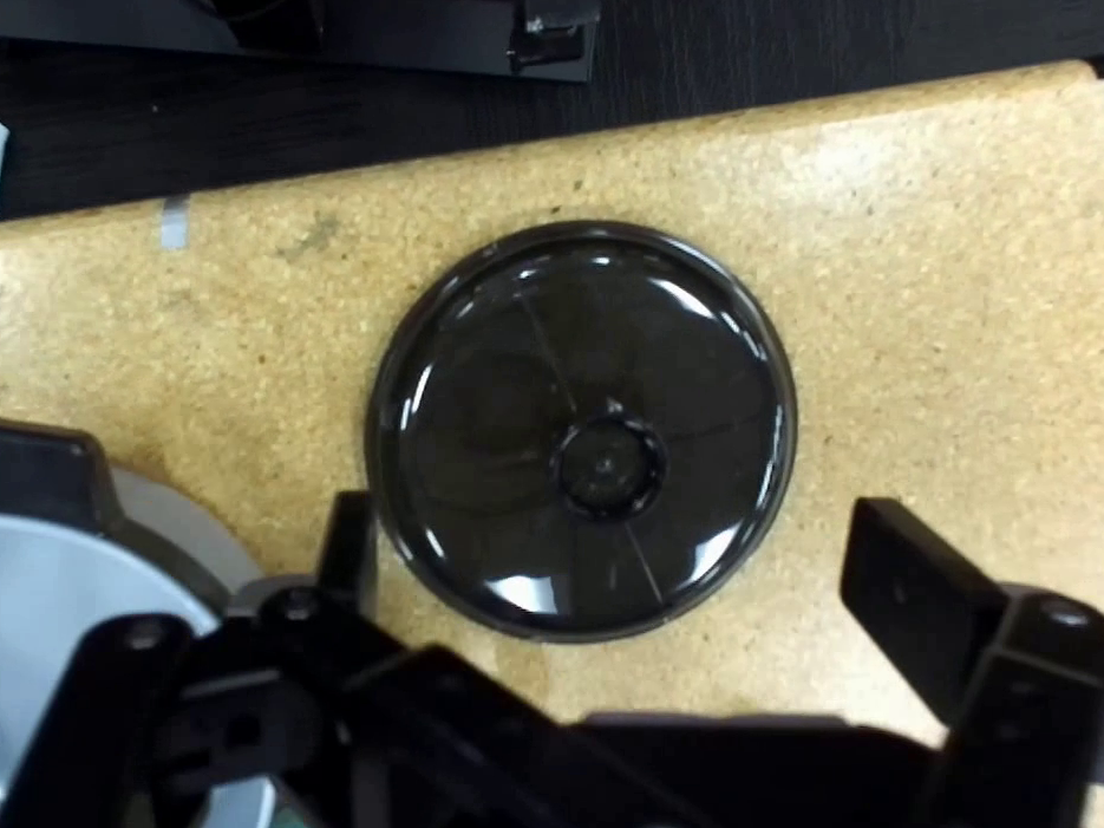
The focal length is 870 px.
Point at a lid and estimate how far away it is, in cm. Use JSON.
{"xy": [581, 431], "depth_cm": 24.4}
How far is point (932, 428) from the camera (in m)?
0.263
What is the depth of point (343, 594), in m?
0.122
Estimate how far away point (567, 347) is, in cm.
23.9
